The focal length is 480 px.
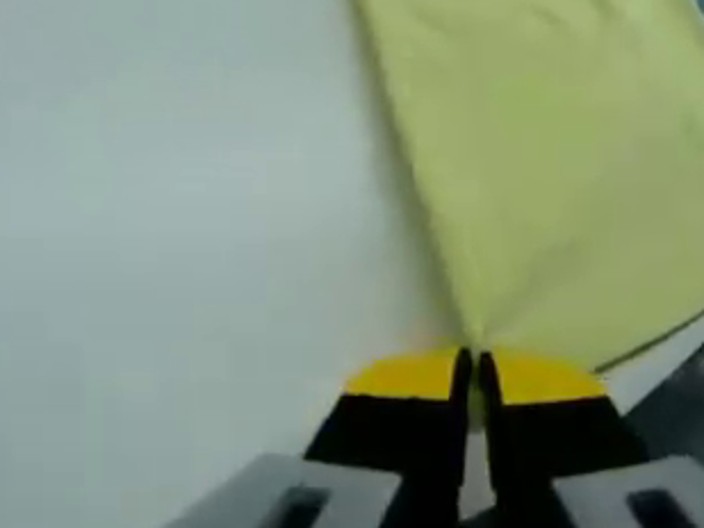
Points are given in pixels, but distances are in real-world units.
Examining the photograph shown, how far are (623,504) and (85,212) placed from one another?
0.441 ft

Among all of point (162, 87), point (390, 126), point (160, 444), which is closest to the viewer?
point (160, 444)

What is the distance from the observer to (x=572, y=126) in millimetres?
194

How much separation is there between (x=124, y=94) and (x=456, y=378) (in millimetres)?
120

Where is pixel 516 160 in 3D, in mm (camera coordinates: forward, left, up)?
(175, -63, 39)

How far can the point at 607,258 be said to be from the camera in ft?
0.574

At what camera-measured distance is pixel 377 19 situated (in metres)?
0.169

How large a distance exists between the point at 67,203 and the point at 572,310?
0.165 m

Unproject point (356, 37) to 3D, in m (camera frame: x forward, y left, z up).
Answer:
(0.165, 0.001, 0.083)

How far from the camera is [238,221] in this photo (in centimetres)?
13.4

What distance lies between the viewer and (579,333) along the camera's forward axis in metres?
0.155

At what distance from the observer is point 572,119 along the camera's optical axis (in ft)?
0.640

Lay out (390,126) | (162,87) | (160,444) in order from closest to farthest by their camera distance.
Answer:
1. (160,444)
2. (162,87)
3. (390,126)

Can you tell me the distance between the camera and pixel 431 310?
0.148m

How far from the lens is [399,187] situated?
6.11 inches

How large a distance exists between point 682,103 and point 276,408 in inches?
11.72

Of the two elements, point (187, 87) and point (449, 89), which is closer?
point (187, 87)

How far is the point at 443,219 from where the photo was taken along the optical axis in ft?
0.512

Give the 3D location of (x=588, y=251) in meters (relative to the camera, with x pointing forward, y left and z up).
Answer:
(0.172, -0.092, 0.002)

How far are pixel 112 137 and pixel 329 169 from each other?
2.69 inches

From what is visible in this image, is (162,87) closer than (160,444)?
No

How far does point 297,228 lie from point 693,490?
0.383 ft
